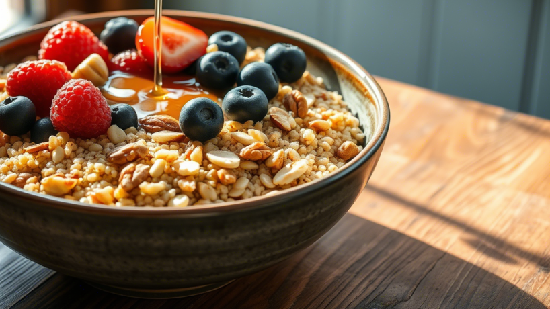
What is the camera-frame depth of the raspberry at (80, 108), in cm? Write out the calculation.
Edges: (49, 111), (110, 111)
Actual size across the view ~ 2.2 cm
Apparent size = 110 - 49 = 61 px
Focal length ~ 1630 px
Distance = focal length * actual size / apparent size = 1630 * 2.2 / 61 = 58.8 cm
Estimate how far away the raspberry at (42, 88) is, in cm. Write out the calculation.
Edges: (65, 65), (36, 114)
Actual size across the view ~ 2.2 cm
Apparent size = sqrt((65 - 36)**2 + (114 - 65)**2) = 57 px
Distance = focal length * actual size / apparent size = 1630 * 2.2 / 57 = 62.9 cm
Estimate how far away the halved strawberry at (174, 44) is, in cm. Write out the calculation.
Edges: (135, 44), (207, 44)
Actual size across the view ~ 2.9 cm
Apparent size = 207 - 135 = 72 px
Distance = focal length * actual size / apparent size = 1630 * 2.9 / 72 = 65.7 cm
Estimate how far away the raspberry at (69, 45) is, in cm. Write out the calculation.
Edges: (38, 52), (108, 52)
Actual size across the view ~ 2.8 cm
Apparent size = 108 - 38 = 70 px
Distance = focal length * actual size / apparent size = 1630 * 2.8 / 70 = 65.2 cm
